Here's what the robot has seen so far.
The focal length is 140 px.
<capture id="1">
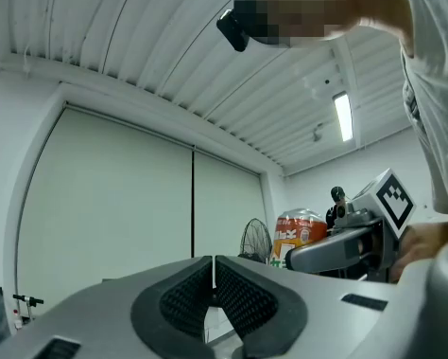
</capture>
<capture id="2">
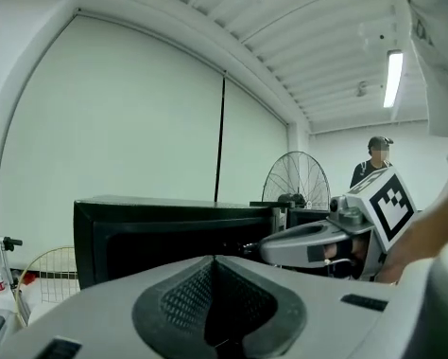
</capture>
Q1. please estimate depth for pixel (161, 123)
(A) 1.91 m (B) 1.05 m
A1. B

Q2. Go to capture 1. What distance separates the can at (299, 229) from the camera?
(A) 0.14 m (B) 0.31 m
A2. A

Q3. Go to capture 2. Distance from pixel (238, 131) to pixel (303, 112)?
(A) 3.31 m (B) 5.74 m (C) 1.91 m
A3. C

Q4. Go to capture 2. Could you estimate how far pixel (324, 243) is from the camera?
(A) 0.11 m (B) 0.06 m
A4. A

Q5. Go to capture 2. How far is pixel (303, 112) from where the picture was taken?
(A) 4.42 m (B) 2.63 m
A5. B

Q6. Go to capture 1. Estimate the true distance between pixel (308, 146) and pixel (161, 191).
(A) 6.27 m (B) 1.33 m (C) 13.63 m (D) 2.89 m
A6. D

